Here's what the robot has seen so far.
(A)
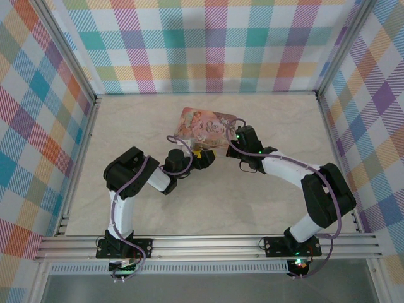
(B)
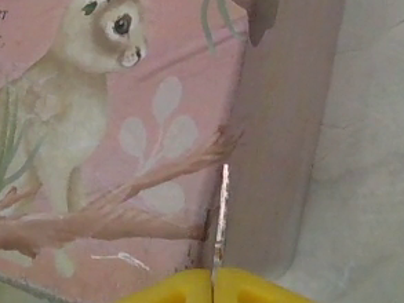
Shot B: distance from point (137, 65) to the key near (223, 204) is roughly 1.3 inches
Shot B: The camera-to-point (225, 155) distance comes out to 4.1 inches.
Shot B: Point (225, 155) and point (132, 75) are 1.0 inches apart.
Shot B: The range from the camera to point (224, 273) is 3.6 inches.
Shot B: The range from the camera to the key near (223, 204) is 4.2 inches.
